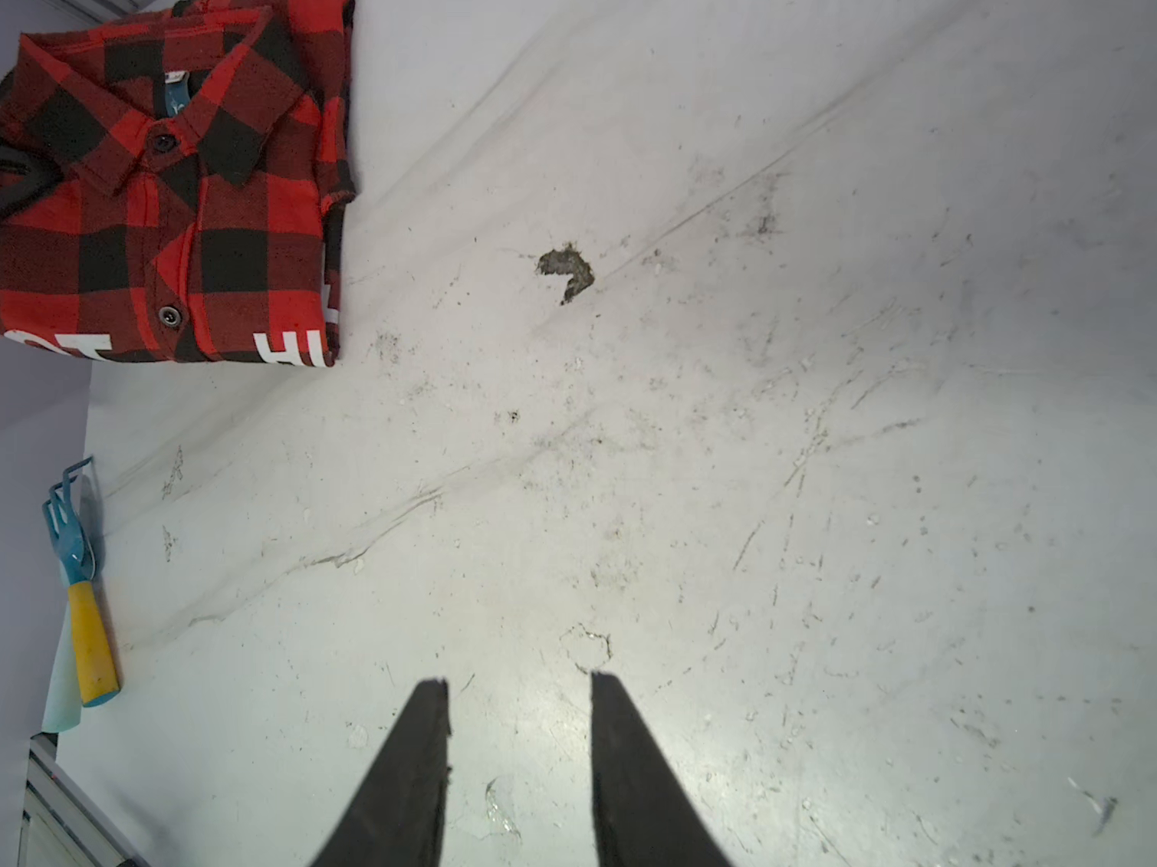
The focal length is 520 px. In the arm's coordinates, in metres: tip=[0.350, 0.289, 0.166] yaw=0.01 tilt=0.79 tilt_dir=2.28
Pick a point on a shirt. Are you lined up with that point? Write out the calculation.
Shirt: pixel (175, 255)
Going straight down, the gripper lands at: (696, 570)
Error right in the image ≈ -0.297 m
Error up in the image ≈ 0.169 m
Image right, in the arm's axes = (cos(yaw), sin(yaw)) = (cos(0.01), sin(0.01)) = (1.000, 0.010)
Image up, in the arm's axes = (-sin(yaw), cos(yaw)) = (-0.010, 1.000)
Move = error right × image right + error up × image up = -0.297 × (1.000, 0.010) + 0.169 × (-0.010, 1.000) = (-0.299, 0.166) m
Goal = tip + move = (0.350, 0.289) + (-0.299, 0.166) = (0.051, 0.455) m
Distance to move = √((-0.299)² + 0.166²) = 0.342 m
Lined up (within 0.02 m)? 0.342 ≥ 0.02, so no
